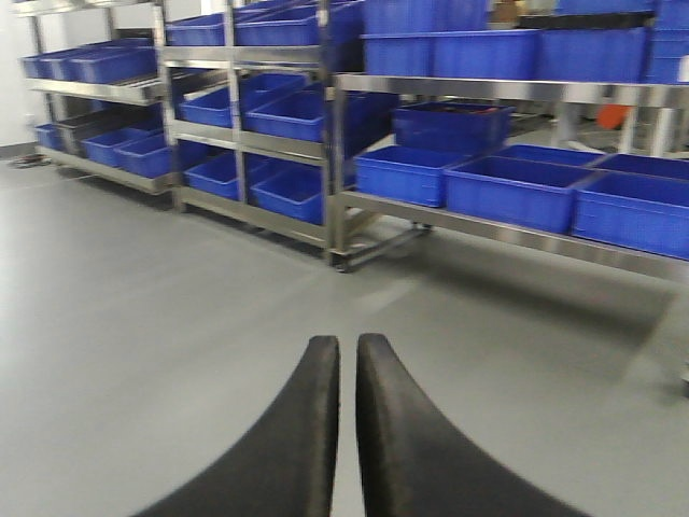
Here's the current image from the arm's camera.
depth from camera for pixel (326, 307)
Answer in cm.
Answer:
216.4
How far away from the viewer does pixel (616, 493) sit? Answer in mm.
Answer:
1264
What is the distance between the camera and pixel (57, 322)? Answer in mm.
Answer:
2102
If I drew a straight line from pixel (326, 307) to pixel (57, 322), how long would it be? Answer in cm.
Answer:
105.4
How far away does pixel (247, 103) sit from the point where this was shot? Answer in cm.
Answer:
281.4
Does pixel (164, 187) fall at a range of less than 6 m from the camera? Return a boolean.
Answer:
true
